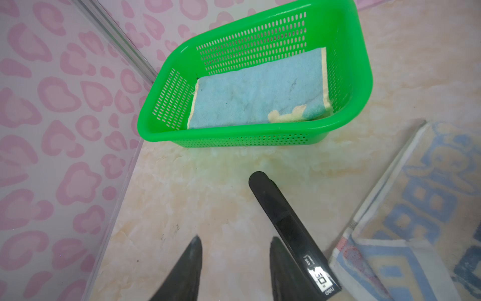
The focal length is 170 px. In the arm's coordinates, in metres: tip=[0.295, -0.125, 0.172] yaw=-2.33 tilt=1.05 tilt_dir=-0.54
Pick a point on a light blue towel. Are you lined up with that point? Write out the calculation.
Light blue towel: pixel (278, 91)
Spot straight below the gripper: (276, 253)
Error right in the picture ≈ 0.043 m
Error up in the picture ≈ 0.225 m
Picture right, in the arm's axes = (cos(yaw), sin(yaw)) = (cos(-2.33), sin(-2.33)) = (-0.688, -0.725)
Picture up, in the arm's axes = (-sin(yaw), cos(yaw)) = (0.725, -0.688)
Move = error right * picture right + error up * picture up = 0.043 * (-0.688, -0.725) + 0.225 * (0.725, -0.688) = (0.134, -0.186) m
New position = tip + move = (0.295, -0.125) + (0.134, -0.186) = (0.429, -0.311) m
Length of the move = sqrt(0.134^2 + (-0.186)^2) = 0.229 m
Lined up (within 0.02 m)? 0.229 >= 0.02, so no
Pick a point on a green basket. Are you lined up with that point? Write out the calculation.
Green basket: pixel (304, 25)
Spot straight below the gripper: (276, 253)
Error right in the picture ≈ 0.113 m
Error up in the picture ≈ 0.349 m
Picture right, in the arm's axes = (cos(yaw), sin(yaw)) = (cos(-2.33), sin(-2.33)) = (-0.688, -0.725)
Picture up, in the arm's axes = (-sin(yaw), cos(yaw)) = (0.725, -0.688)
Move = error right * picture right + error up * picture up = 0.113 * (-0.688, -0.725) + 0.349 * (0.725, -0.688) = (0.175, -0.322) m
New position = tip + move = (0.295, -0.125) + (0.175, -0.322) = (0.470, -0.447) m
Length of the move = sqrt(0.175^2 + (-0.322)^2) = 0.366 m
Lined up (within 0.02 m)? 0.366 >= 0.02, so no
